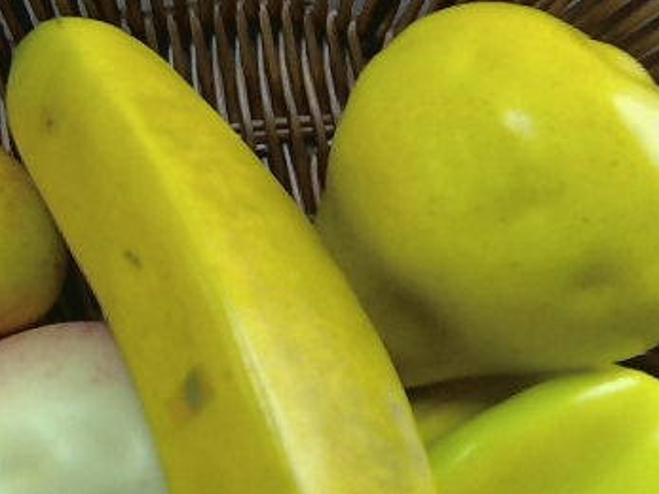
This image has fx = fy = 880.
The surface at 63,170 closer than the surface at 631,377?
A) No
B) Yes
B
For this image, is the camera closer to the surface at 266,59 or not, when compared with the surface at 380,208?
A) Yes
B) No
B
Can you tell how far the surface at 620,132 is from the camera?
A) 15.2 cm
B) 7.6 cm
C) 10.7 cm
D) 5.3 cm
A
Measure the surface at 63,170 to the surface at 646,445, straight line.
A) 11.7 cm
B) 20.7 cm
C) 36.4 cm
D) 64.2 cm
A
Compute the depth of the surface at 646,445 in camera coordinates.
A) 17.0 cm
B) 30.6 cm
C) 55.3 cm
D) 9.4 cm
A
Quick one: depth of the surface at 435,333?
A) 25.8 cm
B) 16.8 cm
B
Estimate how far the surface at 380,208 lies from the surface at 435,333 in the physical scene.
2.6 cm
